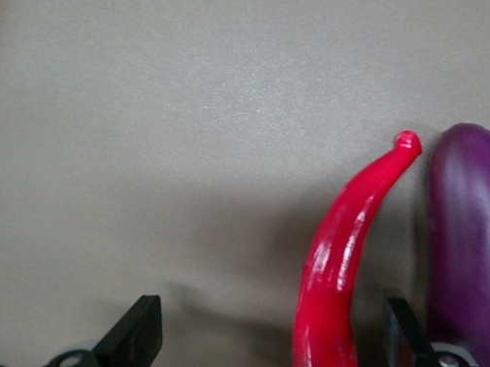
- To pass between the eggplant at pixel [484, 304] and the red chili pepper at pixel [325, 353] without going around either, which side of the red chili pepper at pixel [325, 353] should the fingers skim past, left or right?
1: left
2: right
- 2
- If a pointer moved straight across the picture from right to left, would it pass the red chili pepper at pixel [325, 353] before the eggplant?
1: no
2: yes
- 1
